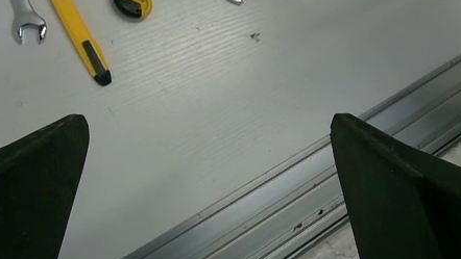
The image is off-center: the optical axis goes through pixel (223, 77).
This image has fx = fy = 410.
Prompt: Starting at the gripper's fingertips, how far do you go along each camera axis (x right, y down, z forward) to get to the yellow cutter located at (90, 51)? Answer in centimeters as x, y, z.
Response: (-9.9, -3.7, 17.1)

